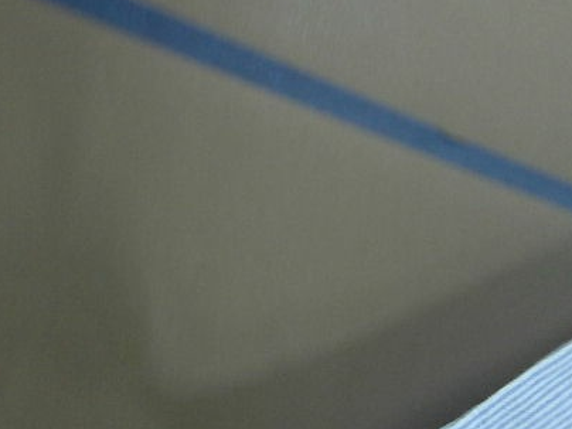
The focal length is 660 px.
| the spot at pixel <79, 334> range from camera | 16 centimetres. |
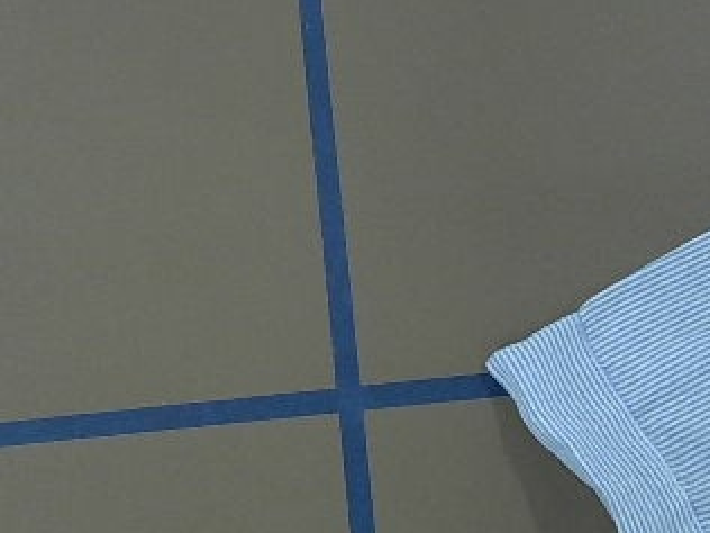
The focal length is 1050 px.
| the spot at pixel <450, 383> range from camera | 42 centimetres. |
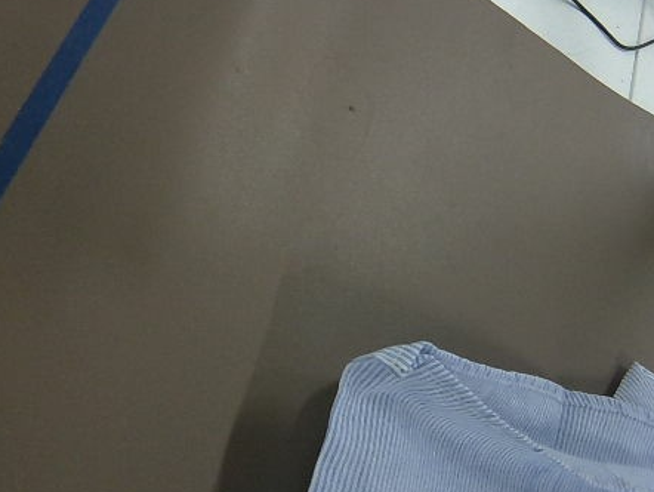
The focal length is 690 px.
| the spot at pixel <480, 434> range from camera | 30 centimetres. |
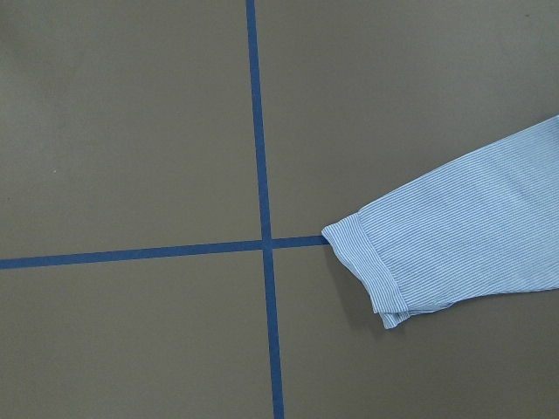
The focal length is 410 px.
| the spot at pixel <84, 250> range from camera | 41 centimetres. |
